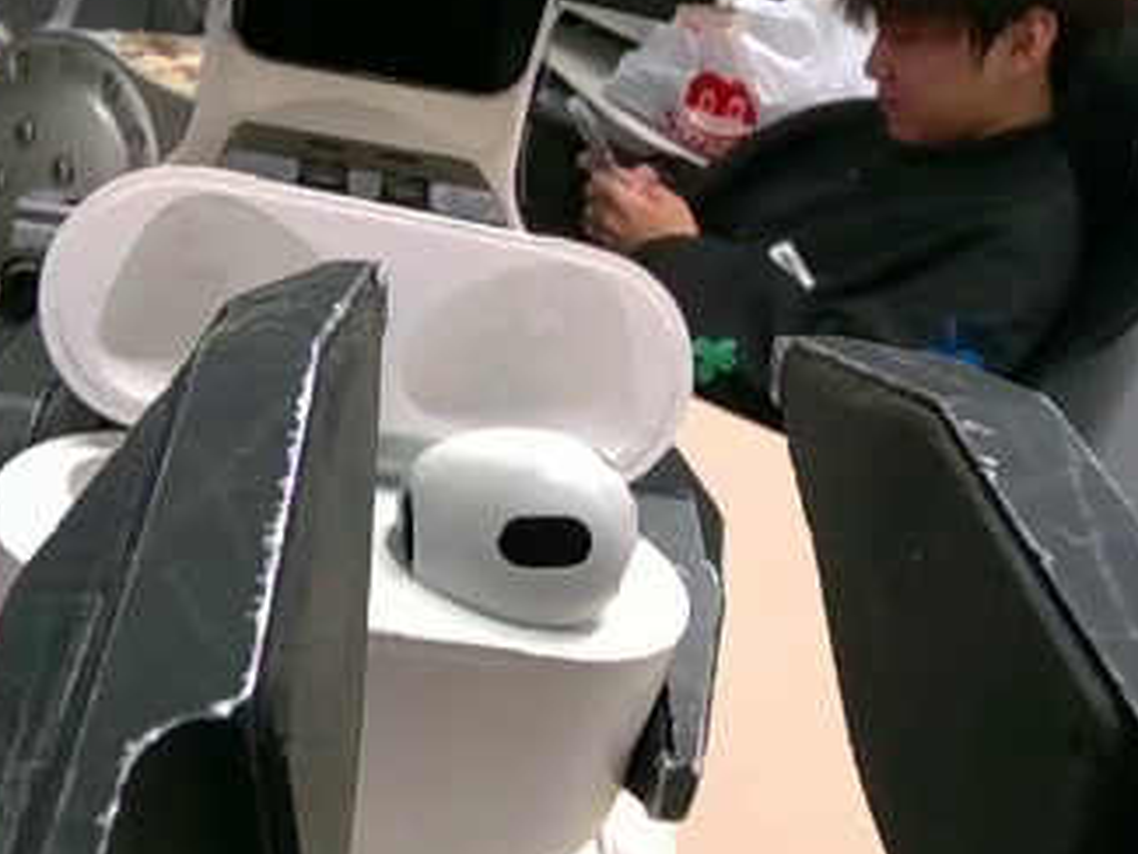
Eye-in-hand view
Width-wise, the earbud comes in at 0.020 m.
